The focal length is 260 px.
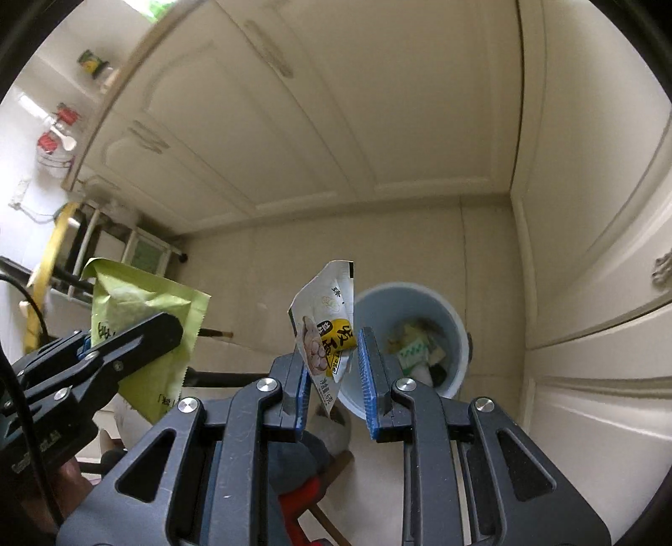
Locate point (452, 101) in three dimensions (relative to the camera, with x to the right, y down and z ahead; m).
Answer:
(0.220, -0.314, 0.365)

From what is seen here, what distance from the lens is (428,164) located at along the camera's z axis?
1.821 ft

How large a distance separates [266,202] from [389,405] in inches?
32.79

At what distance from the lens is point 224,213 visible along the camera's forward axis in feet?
2.99

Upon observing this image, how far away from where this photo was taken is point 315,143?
542 mm

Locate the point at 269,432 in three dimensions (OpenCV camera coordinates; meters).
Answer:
(-0.019, 0.049, 0.066)

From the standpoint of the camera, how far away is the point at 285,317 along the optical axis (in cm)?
85.1

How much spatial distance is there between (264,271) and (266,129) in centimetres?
55.9

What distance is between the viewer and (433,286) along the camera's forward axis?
0.69 m

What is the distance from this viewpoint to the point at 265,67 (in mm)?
341

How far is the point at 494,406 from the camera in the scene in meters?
0.06

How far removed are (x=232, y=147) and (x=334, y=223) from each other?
17.30 inches

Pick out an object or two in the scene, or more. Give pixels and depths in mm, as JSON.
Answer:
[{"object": "cream cabinets", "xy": [378, 105], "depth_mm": 415}, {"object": "pale blue trash bin", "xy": [456, 319], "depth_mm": 400}, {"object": "white-and-yellow snack packet", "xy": [326, 332], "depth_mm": 112}]

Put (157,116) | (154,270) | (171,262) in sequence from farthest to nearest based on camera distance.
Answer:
(171,262) > (154,270) > (157,116)

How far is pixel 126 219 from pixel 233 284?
0.61 m

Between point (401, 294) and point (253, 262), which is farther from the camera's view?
point (253, 262)

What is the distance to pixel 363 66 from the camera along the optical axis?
333 mm

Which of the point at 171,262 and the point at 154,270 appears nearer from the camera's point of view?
the point at 154,270
